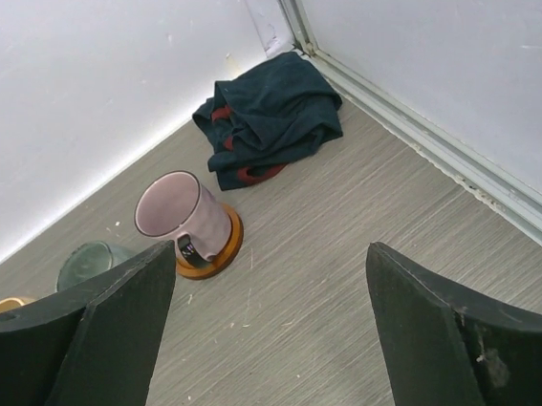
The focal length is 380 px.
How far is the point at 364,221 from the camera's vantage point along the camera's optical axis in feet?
1.395

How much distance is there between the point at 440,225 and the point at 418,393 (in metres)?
0.325

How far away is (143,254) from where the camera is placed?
0.125m

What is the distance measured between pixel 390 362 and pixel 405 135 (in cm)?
39.5

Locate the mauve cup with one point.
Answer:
(180, 215)

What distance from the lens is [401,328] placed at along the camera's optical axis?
108 mm

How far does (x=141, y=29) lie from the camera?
56.2cm

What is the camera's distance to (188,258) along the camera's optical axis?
392mm

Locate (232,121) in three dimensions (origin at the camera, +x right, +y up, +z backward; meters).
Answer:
(-0.052, 0.110, -0.511)

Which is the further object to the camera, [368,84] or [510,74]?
[368,84]

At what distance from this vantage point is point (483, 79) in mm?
349

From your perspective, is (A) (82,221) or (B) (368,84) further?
(A) (82,221)

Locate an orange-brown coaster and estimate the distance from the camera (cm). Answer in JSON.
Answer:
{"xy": [227, 250], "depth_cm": 46.3}

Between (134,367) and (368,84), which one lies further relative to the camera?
(368,84)

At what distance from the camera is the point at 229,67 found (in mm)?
667

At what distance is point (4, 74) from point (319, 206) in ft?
1.528

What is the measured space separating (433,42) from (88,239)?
55.2cm

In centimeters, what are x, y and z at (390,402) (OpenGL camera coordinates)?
(10.5, -17.5, -32.4)

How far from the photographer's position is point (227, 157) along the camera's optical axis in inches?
19.88

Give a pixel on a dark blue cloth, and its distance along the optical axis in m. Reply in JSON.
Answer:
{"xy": [271, 119], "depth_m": 0.479}
